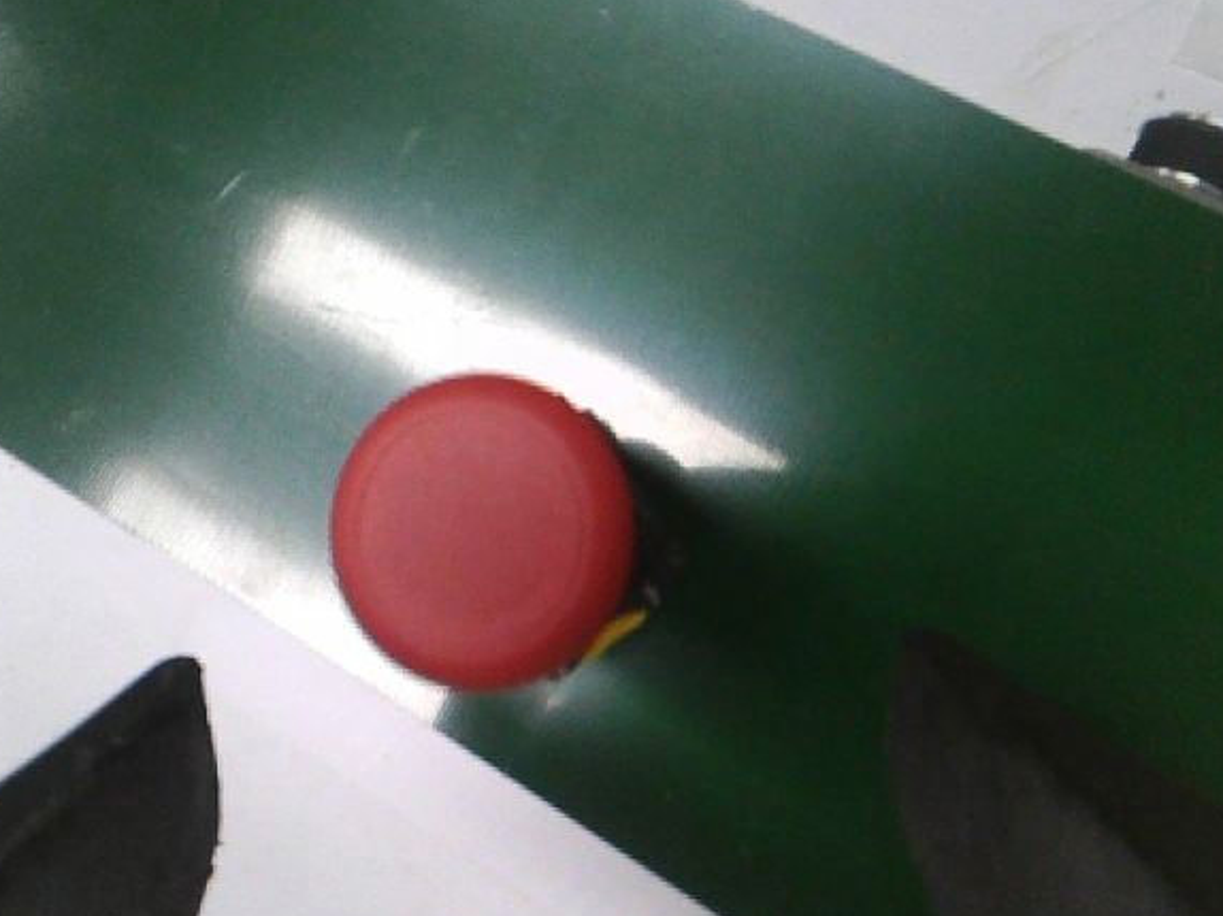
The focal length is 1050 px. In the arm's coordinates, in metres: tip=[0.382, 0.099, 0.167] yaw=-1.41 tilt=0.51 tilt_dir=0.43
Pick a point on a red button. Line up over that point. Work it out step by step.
Red button: pixel (484, 501)
Where the gripper would land: (630, 666)
Error right in the picture ≈ -0.006 m
Error up in the picture ≈ 0.024 m
Picture right, in the arm's axes = (cos(yaw), sin(yaw)) = (cos(-1.41), sin(-1.41)) = (0.160, -0.987)
Picture up, in the arm's axes = (-sin(yaw), cos(yaw)) = (0.987, 0.160)
Move = error right · picture right + error up · picture up = -0.006 · (0.160, -0.987) + 0.024 · (0.987, 0.160) = (0.023, 0.010) m
New position = tip + move = (0.382, 0.099) + (0.023, 0.010) = (0.405, 0.109) m
Distance to move = √(0.023² + 0.010²) = 0.025 m
Lined up before the move (within 0.02 m)? 0.025 ≥ 0.02, so no
